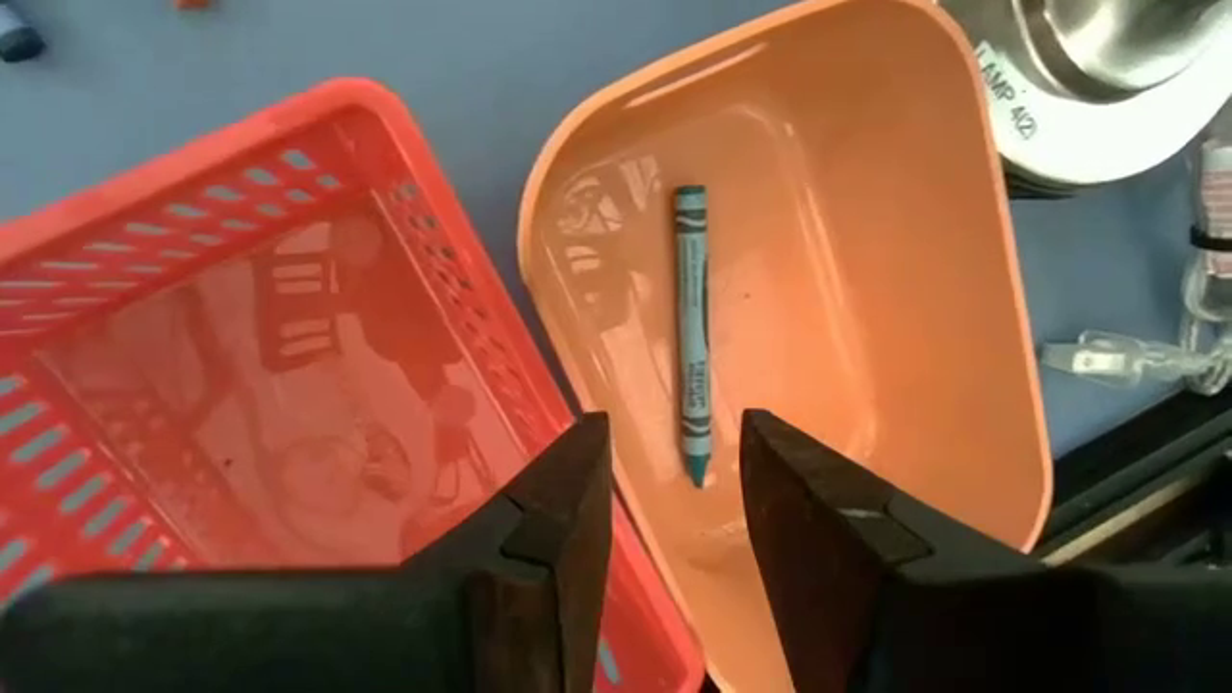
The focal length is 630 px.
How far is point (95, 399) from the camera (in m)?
0.15
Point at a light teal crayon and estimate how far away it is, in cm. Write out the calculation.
Location: (690, 195)
Edge pixels: (690, 185), (698, 485)
Span in pixels = √((698 - 690)² + (485 - 185)²) = 300 px
Real span ≈ 8.9 cm
Distance = focal length × real span / span in pixels = 630 × 8.9 / 300 = 18.7 cm
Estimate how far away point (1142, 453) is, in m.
0.25
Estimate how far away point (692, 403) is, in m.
0.18
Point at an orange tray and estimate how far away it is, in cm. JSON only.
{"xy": [815, 112], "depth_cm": 16.9}
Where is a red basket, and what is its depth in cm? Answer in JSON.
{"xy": [266, 345], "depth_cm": 15.6}
